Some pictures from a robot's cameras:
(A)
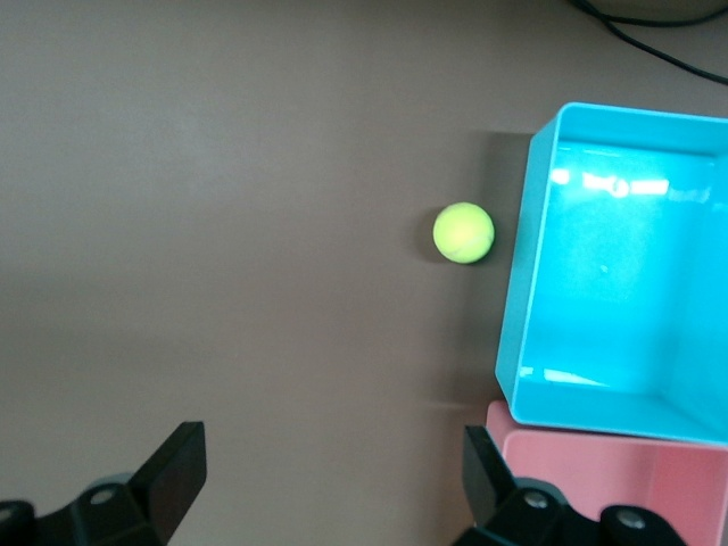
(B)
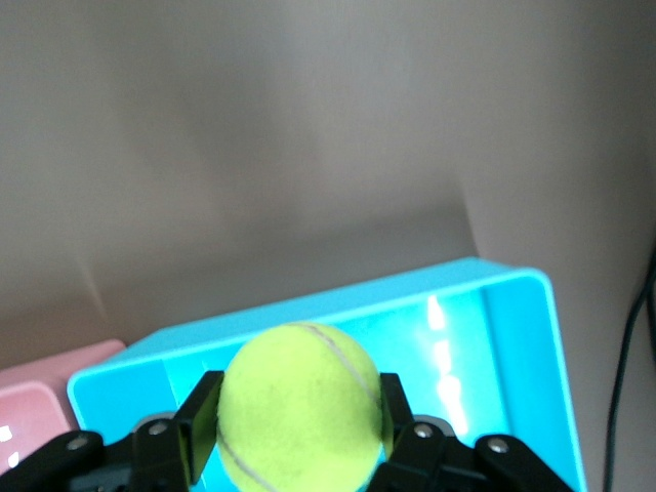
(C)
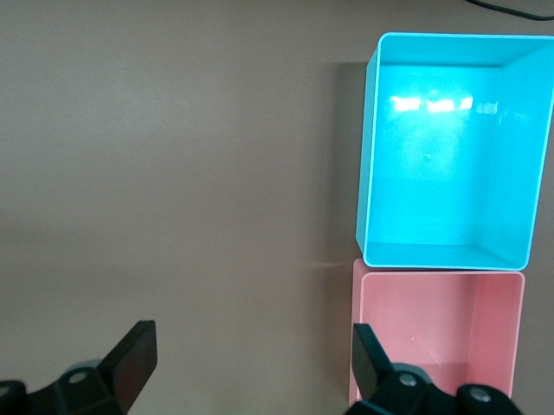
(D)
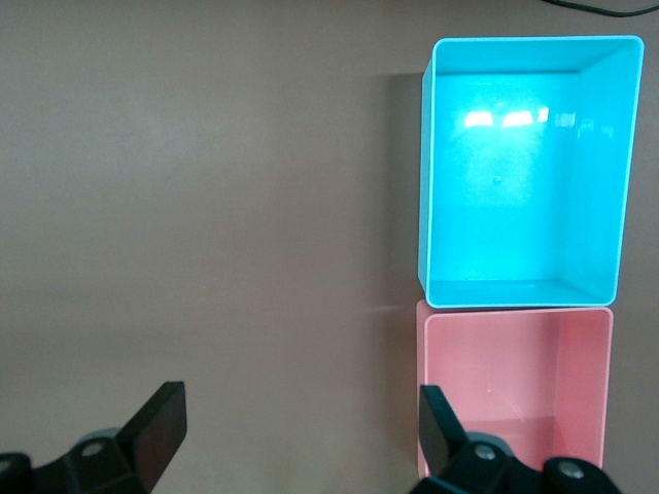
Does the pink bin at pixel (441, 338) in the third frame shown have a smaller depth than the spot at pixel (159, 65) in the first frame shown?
nope
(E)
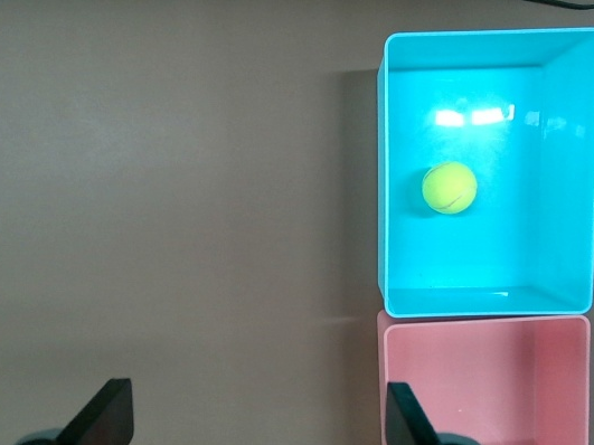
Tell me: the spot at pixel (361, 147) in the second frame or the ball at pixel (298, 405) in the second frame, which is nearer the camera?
the ball at pixel (298, 405) in the second frame
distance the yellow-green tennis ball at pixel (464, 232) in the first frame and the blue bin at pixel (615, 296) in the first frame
223 mm
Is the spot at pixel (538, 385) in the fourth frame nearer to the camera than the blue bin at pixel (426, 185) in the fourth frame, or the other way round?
the blue bin at pixel (426, 185) in the fourth frame
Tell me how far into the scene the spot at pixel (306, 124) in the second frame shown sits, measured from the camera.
326 mm
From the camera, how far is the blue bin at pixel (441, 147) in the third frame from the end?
555 mm
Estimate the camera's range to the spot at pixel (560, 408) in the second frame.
254 mm
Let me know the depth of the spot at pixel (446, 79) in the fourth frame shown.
554 mm
